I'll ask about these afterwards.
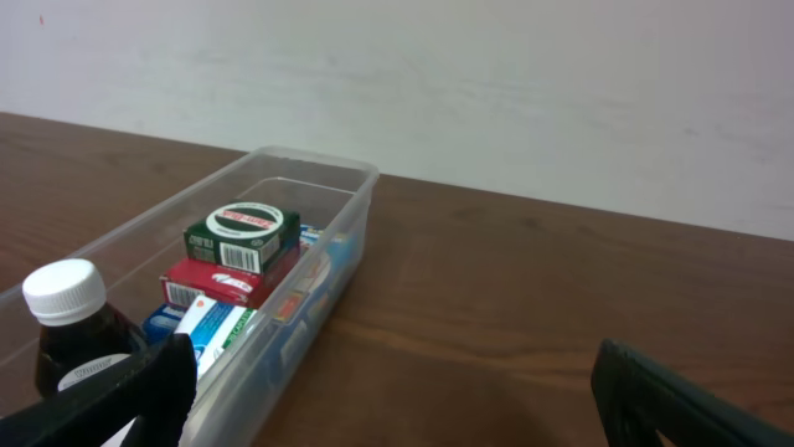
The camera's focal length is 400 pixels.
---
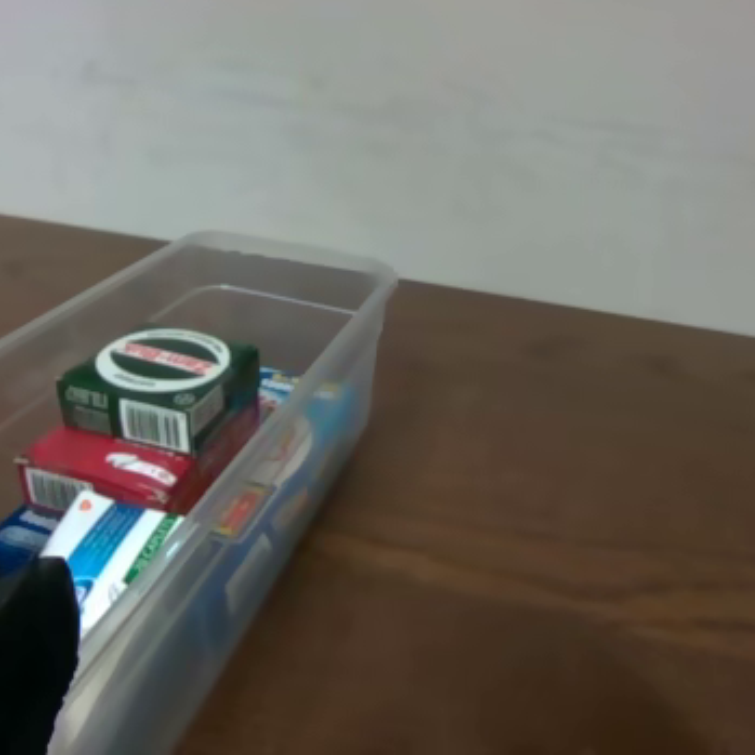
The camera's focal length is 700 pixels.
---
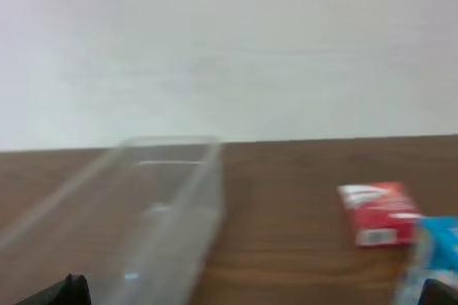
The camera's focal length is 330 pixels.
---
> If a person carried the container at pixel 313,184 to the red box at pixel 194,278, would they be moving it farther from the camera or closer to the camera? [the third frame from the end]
closer
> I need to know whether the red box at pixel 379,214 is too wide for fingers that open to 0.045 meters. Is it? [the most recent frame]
yes
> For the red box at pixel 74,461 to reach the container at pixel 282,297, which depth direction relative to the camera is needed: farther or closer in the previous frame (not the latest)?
farther
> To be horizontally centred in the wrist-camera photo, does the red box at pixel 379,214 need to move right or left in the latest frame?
left
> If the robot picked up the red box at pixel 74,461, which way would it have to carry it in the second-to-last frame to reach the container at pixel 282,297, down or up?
up
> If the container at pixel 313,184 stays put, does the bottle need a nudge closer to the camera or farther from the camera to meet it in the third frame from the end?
farther
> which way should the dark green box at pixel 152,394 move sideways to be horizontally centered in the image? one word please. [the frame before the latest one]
right
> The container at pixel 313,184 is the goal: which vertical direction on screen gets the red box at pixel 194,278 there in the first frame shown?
up
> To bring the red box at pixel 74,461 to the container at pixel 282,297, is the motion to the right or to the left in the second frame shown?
right
